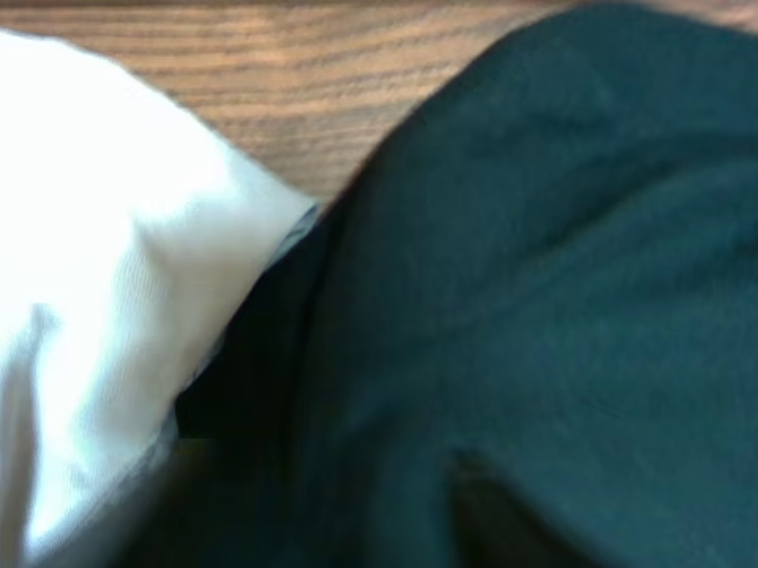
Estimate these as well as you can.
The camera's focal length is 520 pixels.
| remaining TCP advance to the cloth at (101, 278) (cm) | 3.7 |
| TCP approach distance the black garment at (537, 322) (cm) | 7.5 |
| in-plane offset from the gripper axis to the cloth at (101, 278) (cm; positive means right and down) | [-5.2, -2.1] |
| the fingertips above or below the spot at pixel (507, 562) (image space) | above |
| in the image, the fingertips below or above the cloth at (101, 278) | below |
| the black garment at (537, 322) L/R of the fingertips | right |
